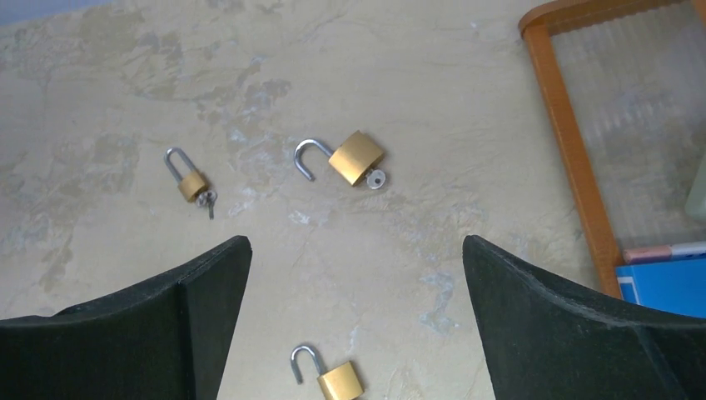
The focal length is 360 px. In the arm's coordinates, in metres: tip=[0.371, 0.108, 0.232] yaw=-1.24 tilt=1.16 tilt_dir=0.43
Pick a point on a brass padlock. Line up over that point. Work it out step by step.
Brass padlock: pixel (356, 157)
Going straight down, the gripper lands at: (409, 276)
Offset right in the image ~ -0.049 m
Offset up in the image ~ 0.120 m
Image right, in the arm's axes = (cos(yaw), sin(yaw)) = (cos(-1.24), sin(-1.24)) = (0.325, -0.946)
Image up, in the arm's axes = (-sin(yaw), cos(yaw)) = (0.946, 0.325)
Move = offset right * image right + offset up * image up = -0.049 * (0.325, -0.946) + 0.120 * (0.946, 0.325) = (0.098, 0.085) m
Target = tip + move = (0.371, 0.108) + (0.098, 0.085) = (0.469, 0.193) m
Distance to move = sqrt(0.098**2 + 0.085**2) = 0.130 m
Already lined up (within 0.02 m)? 0.130 >= 0.02, so no
